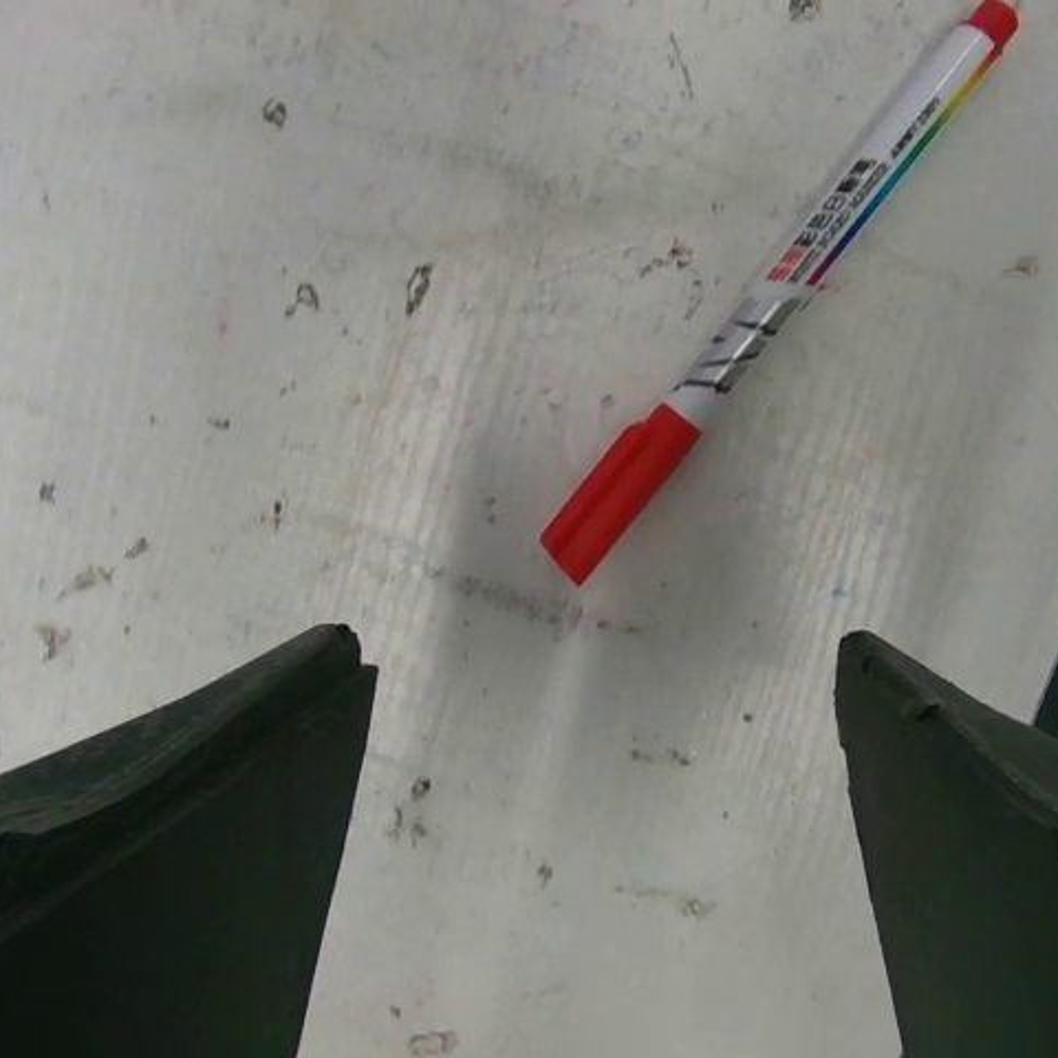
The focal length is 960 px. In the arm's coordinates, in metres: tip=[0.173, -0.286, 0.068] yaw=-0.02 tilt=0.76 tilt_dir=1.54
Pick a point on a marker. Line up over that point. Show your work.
Marker: at (655, 441)
Going straight down, the gripper lands at: (605, 583)
Offset right in the image ≈ 0.011 m
Offset up in the image ≈ 0.031 m
Image right, in the arm's axes = (cos(yaw), sin(yaw)) = (cos(-0.02), sin(-0.02)) = (1.000, -0.020)
Image up, in the arm's axes = (-sin(yaw), cos(yaw)) = (0.020, 1.000)
Move = offset right * image right + offset up * image up = 0.011 * (1.000, -0.020) + 0.031 * (0.020, 1.000) = (0.012, 0.031) m
Goal = tip + move = (0.173, -0.286) + (0.012, 0.031) = (0.185, -0.255) m
Length of the move = sqrt(0.012^2 + 0.031^2) = 0.033 m
Lined up to begin with (within 0.02 m)? 0.033 >= 0.02, so no
